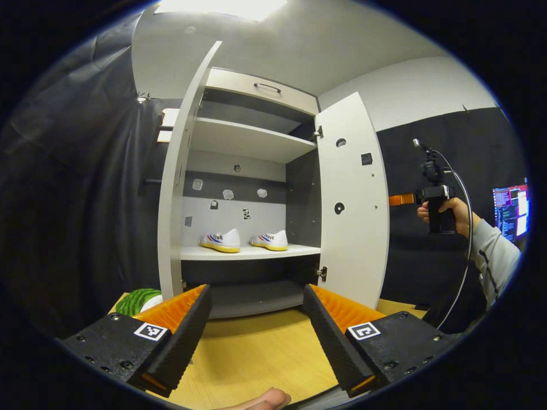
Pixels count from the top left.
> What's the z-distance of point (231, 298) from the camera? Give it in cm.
That's 51.2 centimetres.
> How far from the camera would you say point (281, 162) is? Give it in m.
Somewhere near 0.849 metres.
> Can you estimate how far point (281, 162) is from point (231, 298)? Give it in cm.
Best guess: 69.2 centimetres.
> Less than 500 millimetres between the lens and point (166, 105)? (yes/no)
no
